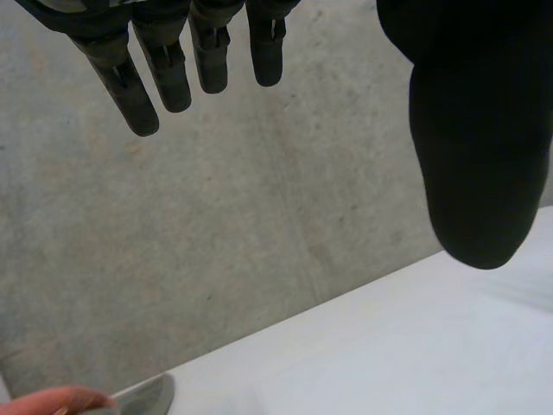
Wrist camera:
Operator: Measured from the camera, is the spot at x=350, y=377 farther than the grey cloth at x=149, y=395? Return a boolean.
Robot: false
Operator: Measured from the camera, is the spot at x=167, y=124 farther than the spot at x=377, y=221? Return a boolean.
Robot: false
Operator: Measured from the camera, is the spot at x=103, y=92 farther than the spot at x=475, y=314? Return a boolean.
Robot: true
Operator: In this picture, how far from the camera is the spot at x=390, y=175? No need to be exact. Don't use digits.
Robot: seven hundred forty-eight millimetres
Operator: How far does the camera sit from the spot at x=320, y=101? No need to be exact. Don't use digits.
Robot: seven hundred three millimetres
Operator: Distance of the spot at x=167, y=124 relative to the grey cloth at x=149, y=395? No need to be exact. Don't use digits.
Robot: four hundred seventy-three millimetres
